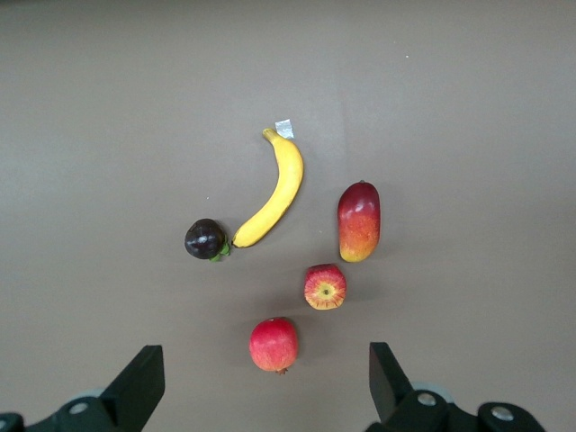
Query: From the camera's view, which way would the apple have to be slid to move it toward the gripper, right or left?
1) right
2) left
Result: 2
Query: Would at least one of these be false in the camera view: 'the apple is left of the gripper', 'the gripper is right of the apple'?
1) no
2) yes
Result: 2
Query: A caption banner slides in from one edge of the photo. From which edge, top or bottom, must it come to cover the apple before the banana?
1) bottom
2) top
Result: 1
